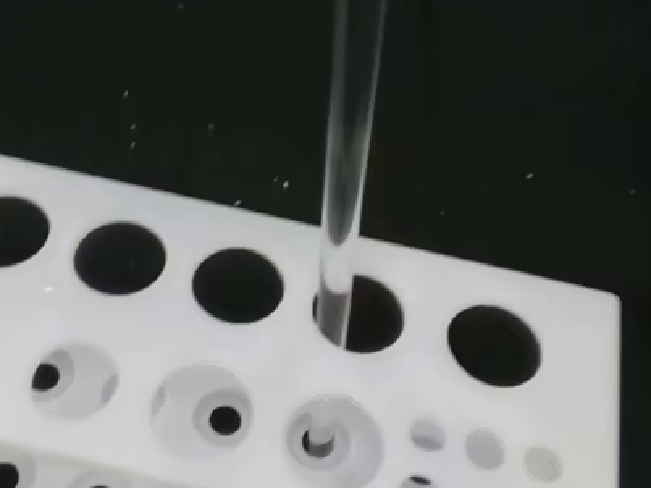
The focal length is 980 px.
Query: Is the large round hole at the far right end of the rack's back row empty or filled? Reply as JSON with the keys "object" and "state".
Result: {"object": "far right hole in the back row", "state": "empty"}
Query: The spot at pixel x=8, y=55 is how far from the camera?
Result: 36.7 cm.
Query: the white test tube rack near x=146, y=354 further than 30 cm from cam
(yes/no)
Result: No.
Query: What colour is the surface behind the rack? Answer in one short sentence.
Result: The surface behind the rack is black.
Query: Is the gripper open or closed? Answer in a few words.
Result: Can't tell; no gripper is visible.
